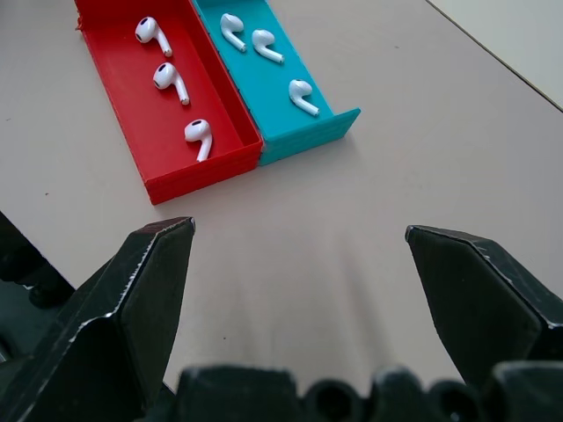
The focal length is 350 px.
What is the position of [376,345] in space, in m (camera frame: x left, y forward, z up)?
(-0.060, 0.211, -0.084)

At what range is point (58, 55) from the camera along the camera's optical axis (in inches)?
9.34

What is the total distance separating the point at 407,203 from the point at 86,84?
0.24 meters

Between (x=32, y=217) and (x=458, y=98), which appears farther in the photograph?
(x=458, y=98)

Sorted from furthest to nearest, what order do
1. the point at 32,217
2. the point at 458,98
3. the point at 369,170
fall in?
the point at 458,98 → the point at 369,170 → the point at 32,217

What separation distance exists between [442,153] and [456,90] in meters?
0.07

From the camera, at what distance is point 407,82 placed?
0.968ft

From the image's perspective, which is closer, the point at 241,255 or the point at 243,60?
the point at 241,255

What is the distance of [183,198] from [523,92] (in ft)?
1.05

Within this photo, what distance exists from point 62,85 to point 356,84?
8.46 inches

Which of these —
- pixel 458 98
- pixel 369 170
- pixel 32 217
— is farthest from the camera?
pixel 458 98

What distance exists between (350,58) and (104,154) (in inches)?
8.12

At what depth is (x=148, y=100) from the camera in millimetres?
236

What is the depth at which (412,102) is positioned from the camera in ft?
0.95

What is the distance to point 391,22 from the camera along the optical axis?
31.7 centimetres

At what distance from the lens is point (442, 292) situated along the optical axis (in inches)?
3.37

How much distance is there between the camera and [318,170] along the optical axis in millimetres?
246

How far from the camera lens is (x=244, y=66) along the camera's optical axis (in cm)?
26.3

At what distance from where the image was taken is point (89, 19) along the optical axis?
0.24 m

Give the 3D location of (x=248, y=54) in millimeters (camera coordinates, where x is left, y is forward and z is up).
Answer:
(23, 268, 120)

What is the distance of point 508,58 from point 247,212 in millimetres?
302

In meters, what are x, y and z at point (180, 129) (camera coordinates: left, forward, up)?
(0.066, 0.234, 0.053)

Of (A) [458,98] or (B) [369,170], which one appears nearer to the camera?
(B) [369,170]
